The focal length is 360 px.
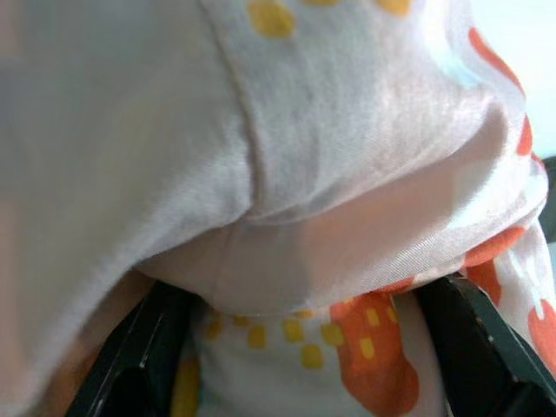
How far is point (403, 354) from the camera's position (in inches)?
3.32

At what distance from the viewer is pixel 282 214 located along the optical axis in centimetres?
6.5

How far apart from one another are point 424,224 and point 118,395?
6.6 centimetres

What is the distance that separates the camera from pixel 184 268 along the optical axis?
0.240ft

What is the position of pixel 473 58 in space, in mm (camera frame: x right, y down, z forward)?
(38, -30, 70)

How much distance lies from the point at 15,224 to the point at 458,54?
0.319ft

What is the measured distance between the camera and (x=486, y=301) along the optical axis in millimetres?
81

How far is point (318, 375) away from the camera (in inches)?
3.02

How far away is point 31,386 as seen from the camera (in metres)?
0.072

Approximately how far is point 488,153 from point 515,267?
0.148 feet

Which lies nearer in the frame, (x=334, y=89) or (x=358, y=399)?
(x=334, y=89)

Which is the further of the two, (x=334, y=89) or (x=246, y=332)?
(x=246, y=332)

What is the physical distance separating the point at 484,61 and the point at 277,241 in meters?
0.056

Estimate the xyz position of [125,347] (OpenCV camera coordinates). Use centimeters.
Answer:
(-3.0, 2.8, 6.9)

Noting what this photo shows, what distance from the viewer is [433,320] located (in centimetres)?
9.1

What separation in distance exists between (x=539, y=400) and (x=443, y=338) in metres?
0.023

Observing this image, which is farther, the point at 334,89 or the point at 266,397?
the point at 266,397

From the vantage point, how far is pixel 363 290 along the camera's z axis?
0.075 meters

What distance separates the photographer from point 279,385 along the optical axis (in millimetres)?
77

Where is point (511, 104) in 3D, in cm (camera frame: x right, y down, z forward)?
(4.6, -2.0, 7.0)

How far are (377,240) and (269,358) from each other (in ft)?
0.115
